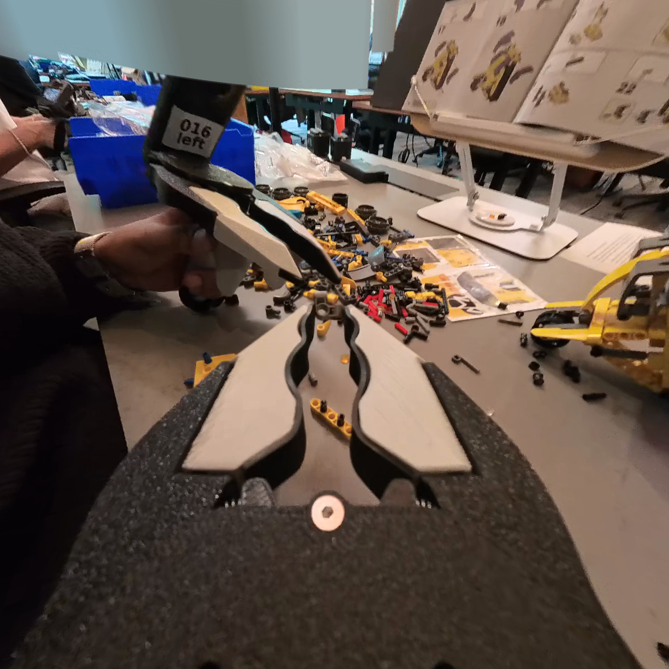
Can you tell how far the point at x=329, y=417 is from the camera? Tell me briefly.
0.201 m.

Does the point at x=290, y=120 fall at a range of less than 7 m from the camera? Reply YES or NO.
YES

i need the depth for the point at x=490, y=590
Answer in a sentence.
I'd estimate 0.043 m.

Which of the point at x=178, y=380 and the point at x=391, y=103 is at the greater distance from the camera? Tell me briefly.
the point at x=391, y=103

